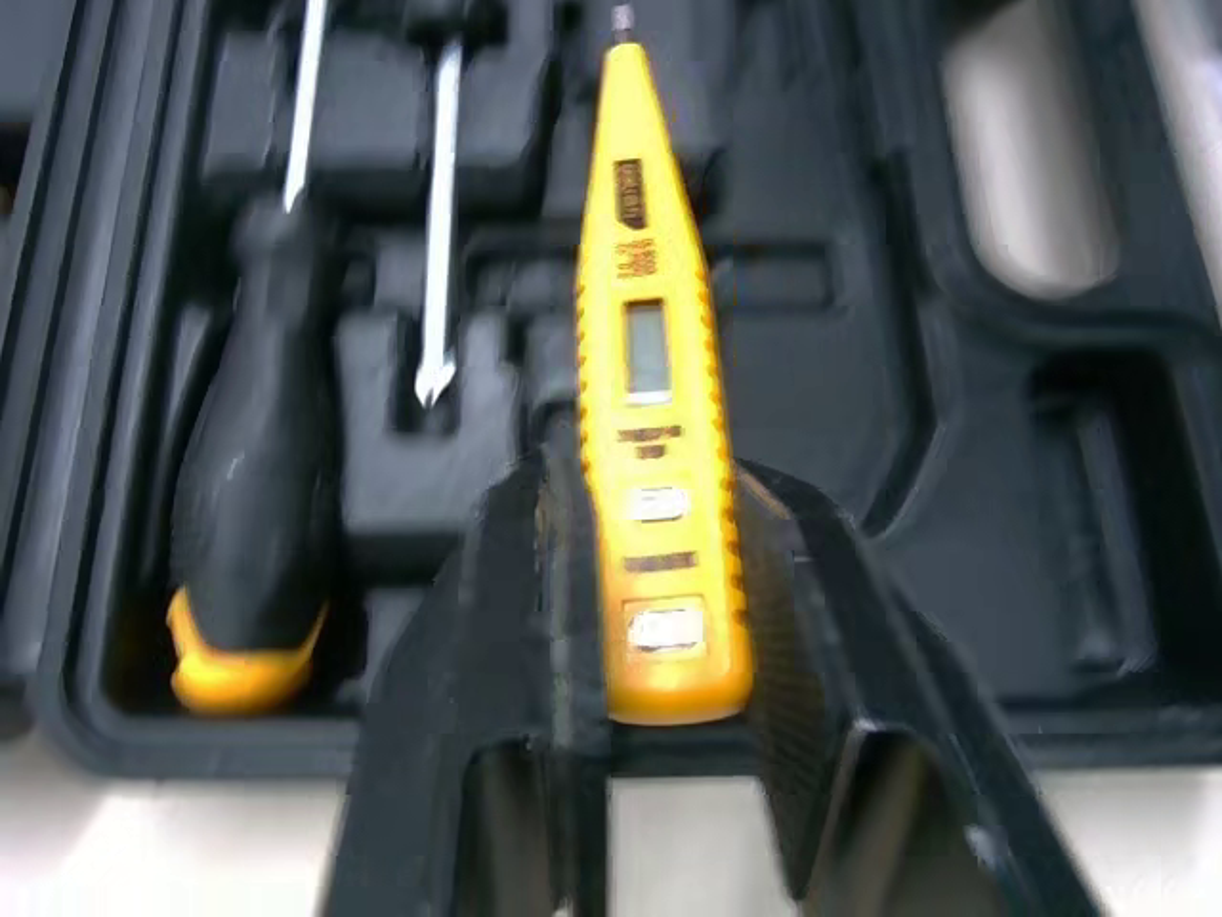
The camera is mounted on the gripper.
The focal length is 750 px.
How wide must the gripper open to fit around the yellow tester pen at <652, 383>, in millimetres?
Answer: 19 mm
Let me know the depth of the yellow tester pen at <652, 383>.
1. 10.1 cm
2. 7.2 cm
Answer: 1
